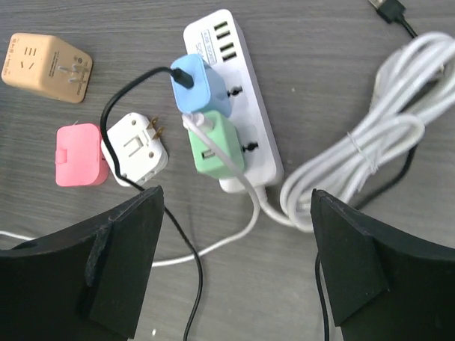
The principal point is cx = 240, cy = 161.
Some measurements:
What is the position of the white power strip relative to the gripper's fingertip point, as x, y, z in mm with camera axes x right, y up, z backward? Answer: 14, 53, -86
